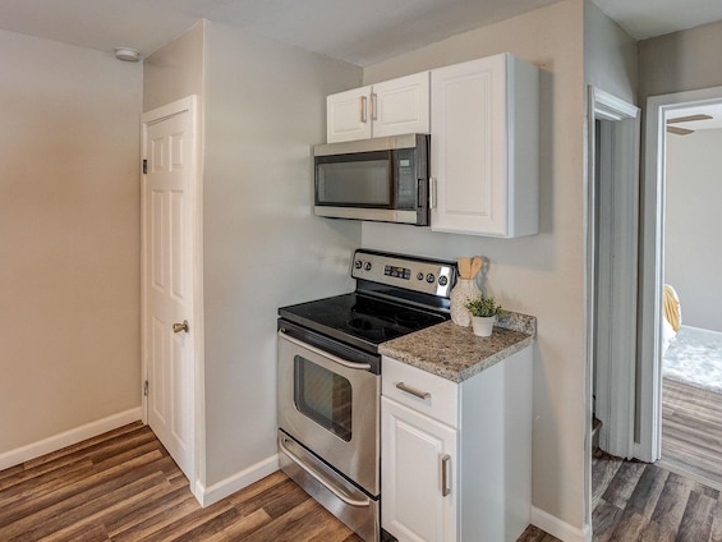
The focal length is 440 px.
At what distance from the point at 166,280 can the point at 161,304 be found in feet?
0.59

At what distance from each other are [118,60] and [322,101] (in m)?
1.26

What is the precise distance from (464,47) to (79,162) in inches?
87.7

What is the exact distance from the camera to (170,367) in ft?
8.35

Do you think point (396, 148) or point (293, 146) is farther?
point (293, 146)

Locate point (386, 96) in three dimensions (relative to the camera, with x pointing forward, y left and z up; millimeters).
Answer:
(2143, -124, 844)

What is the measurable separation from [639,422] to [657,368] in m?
0.34

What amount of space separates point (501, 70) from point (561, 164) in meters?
0.48

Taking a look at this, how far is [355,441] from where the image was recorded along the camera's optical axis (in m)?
2.01

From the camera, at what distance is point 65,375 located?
2.66m

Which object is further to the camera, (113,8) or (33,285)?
(33,285)

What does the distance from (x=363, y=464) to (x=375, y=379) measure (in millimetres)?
416

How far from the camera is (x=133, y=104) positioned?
8.97 ft

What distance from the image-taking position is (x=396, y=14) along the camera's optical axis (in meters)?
1.97

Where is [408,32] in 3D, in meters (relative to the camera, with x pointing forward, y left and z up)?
(2.17, -0.23, 1.17)

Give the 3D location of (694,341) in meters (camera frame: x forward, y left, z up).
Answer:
(4.70, -3.56, -0.76)

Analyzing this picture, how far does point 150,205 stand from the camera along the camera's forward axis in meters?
2.68

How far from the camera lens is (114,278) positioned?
2.79 meters

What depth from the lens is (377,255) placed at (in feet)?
8.89

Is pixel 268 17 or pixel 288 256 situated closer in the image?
pixel 268 17

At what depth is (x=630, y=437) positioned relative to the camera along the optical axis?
257 centimetres
